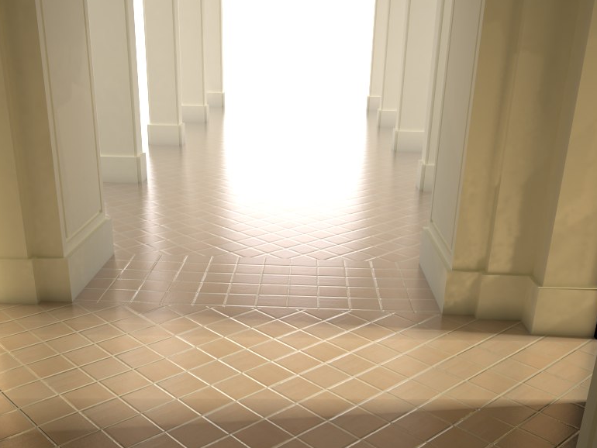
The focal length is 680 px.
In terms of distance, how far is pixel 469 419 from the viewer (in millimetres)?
4540

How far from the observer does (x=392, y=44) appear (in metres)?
18.2

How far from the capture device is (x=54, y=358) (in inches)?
206

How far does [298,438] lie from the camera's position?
425 cm

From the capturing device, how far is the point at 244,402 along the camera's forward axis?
15.3ft

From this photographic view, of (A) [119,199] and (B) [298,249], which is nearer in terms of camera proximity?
(B) [298,249]

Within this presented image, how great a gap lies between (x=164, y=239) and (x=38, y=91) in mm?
2863

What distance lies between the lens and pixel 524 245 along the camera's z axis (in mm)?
6095

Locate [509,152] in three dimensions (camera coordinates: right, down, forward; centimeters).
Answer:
(177, -59, 588)

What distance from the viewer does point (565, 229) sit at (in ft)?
18.8

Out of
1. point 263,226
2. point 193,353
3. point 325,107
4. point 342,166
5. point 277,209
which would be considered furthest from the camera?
point 325,107

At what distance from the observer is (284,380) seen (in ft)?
16.4

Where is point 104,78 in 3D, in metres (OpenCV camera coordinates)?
(-3.06, -2.26, 11.00)

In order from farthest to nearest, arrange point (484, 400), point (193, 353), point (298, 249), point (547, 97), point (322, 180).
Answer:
point (322, 180)
point (298, 249)
point (547, 97)
point (193, 353)
point (484, 400)

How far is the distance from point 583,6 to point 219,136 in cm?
1179

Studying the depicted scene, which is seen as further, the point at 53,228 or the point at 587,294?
the point at 53,228

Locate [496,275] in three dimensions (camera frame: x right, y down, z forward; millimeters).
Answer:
(1778, 467, 6132)

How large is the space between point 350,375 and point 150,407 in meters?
1.52

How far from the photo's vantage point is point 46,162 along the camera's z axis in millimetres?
6071

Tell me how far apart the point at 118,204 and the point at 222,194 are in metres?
1.65

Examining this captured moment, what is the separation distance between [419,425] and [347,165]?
30.3 ft

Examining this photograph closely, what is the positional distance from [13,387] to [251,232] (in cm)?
441
